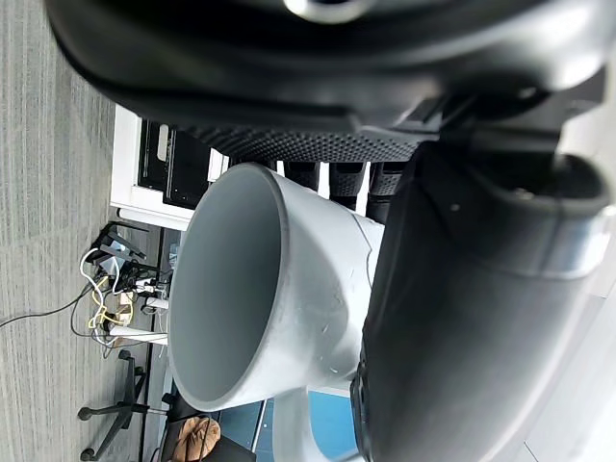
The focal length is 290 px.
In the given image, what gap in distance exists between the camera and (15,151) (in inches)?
32.89

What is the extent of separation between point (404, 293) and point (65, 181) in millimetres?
1413

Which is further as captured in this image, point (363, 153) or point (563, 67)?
point (363, 153)

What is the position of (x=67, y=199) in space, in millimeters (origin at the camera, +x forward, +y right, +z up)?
(1082, -969, 175)

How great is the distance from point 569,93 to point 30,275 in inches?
56.03

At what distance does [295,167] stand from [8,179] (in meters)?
1.176

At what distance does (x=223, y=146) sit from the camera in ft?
0.291

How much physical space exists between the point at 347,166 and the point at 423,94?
72 mm

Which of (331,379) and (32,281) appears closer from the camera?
(331,379)

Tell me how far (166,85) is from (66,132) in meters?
1.362

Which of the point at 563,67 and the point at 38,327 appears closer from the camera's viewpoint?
the point at 563,67

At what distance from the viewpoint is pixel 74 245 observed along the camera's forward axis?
1.169m

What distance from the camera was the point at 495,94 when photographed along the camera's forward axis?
0.044m

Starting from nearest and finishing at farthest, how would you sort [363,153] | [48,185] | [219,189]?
[363,153] < [219,189] < [48,185]

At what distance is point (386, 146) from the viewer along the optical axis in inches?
3.07

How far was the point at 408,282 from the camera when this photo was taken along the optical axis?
5.1 centimetres

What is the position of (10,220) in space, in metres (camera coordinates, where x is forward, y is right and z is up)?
(0.866, -0.967, 0.077)

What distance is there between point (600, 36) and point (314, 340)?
0.078m

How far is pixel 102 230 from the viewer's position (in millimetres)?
1327

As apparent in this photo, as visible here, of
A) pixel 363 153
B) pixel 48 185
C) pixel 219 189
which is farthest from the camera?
pixel 48 185

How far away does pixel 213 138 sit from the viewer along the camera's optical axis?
0.080 meters

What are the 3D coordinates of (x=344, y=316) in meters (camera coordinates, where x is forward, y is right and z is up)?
(0.081, 0.006, -0.020)

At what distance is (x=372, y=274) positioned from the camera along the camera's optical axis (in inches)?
3.55
